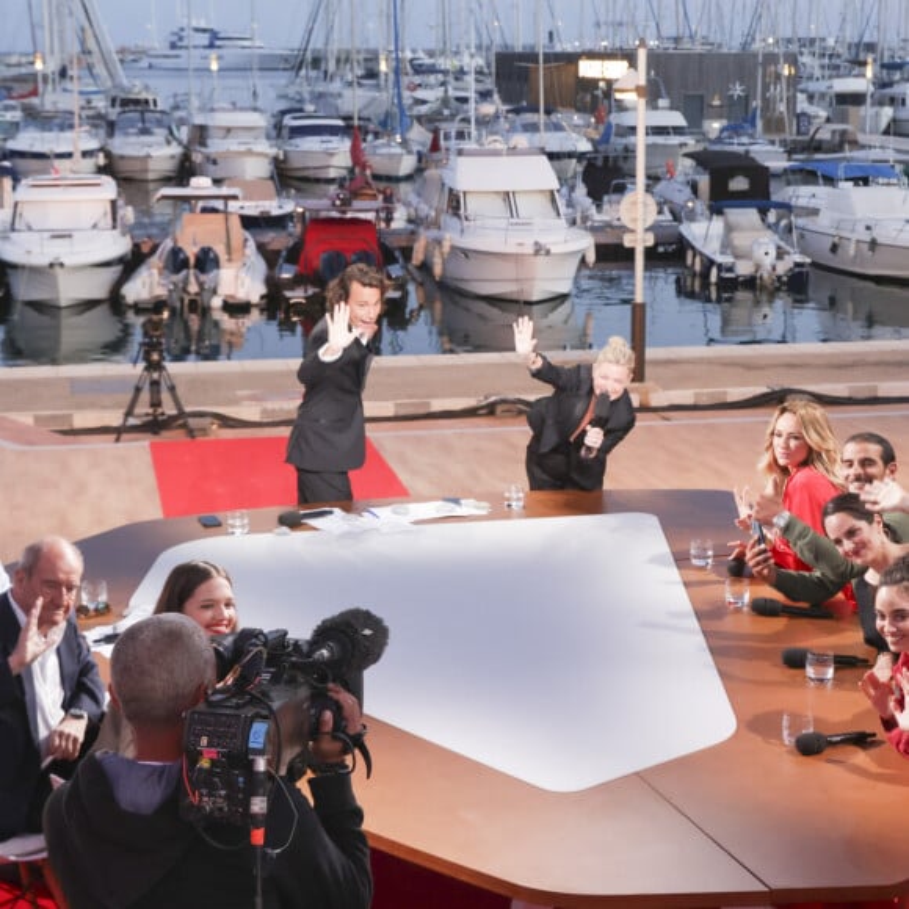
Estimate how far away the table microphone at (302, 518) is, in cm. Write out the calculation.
Edge pixels: (277, 517), (332, 514)
Actual span parallel to the image plane ≈ 23.4 cm
Span in pixels = sqrt((332 - 277)^2 + (517 - 514)^2) = 55 px
Focal length ≈ 1650 px
Depth = focal length * actual span / span in pixels = 1650 * 23.4 / 55 = 702.0 cm
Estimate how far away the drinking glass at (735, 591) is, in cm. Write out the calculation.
Edge pixels: (737, 578), (737, 608)
Actual span parallel to the image plane ≈ 11.1 cm
Span in pixels = 608 - 578 = 30 px
Depth = focal length * actual span / span in pixels = 1650 * 11.1 / 30 = 610.5 cm
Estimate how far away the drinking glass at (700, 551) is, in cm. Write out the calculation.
Edge pixels: (701, 539), (701, 567)
Actual span parallel to the image plane ≈ 11.0 cm
Span in pixels = 567 - 539 = 28 px
Depth = focal length * actual span / span in pixels = 1650 * 11.0 / 28 = 648.2 cm
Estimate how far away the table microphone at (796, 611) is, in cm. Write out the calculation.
Edge pixels: (750, 605), (832, 613)
Actual span parallel to the image plane ≈ 29.1 cm
Span in pixels = sqrt((832 - 750)^2 + (613 - 605)^2) = 82 px
Depth = focal length * actual span / span in pixels = 1650 * 29.1 / 82 = 585.5 cm
